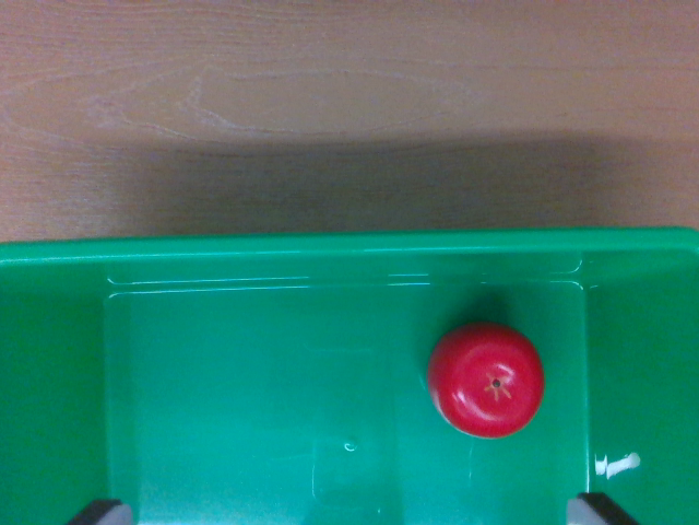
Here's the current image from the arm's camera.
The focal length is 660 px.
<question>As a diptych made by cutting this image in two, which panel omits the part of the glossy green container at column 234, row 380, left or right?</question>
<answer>right</answer>
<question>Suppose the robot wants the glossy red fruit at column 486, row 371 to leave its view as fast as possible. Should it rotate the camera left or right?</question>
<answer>left</answer>
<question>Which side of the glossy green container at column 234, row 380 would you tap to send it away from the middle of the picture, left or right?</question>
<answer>right</answer>
